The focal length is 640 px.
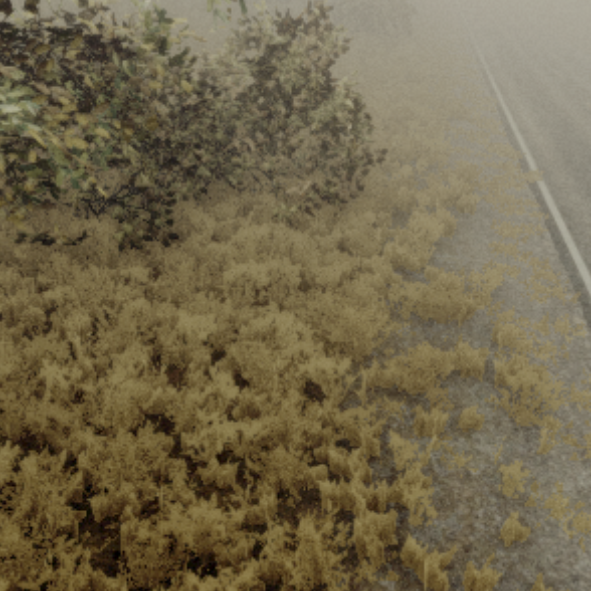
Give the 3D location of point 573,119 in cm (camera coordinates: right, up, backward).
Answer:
(988, 627, -2189)

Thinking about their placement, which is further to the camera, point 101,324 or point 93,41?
point 101,324

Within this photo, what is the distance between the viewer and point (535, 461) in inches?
287

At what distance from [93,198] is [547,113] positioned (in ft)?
56.8

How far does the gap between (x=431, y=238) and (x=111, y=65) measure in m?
6.09

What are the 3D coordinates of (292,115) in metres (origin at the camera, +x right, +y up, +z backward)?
(-0.03, 3.20, -11.14)

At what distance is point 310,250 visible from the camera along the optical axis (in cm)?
1092

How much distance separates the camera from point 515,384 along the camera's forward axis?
7.64 metres

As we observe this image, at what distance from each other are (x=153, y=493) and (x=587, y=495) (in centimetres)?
454

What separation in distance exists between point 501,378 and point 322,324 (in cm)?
246

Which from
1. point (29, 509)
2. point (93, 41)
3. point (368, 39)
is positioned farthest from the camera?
point (368, 39)

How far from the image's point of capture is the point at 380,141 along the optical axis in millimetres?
15634

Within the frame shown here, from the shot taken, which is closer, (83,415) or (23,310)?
(83,415)

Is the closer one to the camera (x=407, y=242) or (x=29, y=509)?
(x=29, y=509)

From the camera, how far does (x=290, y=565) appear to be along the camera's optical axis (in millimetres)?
5575

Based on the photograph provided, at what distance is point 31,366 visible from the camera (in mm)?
7590

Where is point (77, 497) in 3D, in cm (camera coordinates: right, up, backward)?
(-204, -188, -634)

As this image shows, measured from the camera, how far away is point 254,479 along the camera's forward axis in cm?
686

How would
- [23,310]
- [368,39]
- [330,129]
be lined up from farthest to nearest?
[368,39] > [330,129] > [23,310]

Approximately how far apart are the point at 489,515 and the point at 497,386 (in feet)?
7.29

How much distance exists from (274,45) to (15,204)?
5.14 m

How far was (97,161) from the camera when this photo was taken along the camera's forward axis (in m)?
7.65

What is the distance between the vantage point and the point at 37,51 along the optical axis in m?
6.49
